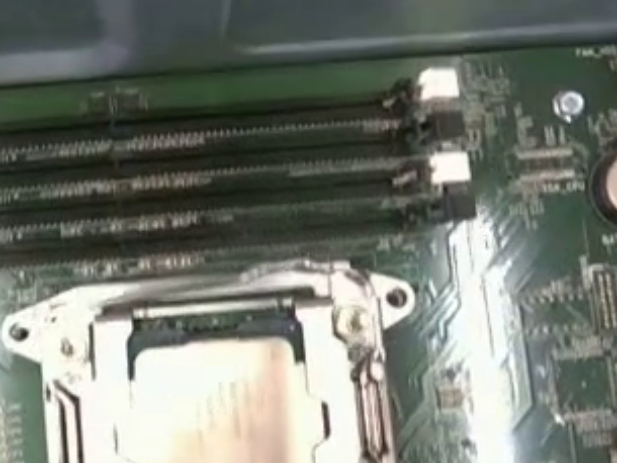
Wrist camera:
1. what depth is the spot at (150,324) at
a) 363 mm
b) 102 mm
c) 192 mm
c) 192 mm
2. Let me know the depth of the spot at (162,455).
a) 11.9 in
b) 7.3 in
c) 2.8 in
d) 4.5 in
b) 7.3 in
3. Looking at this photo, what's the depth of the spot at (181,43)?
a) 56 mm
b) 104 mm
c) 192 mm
c) 192 mm
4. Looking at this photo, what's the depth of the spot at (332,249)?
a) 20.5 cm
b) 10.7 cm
a) 20.5 cm
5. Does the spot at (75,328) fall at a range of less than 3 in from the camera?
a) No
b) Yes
a) No
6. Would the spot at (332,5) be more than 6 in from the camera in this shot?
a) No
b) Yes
b) Yes
